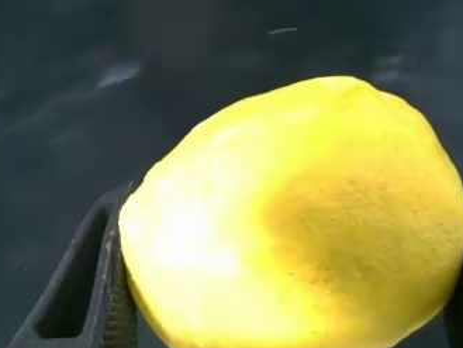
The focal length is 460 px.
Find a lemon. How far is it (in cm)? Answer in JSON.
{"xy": [294, 221], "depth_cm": 7.7}
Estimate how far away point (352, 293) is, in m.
0.08
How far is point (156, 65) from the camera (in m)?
0.16
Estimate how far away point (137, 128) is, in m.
0.17
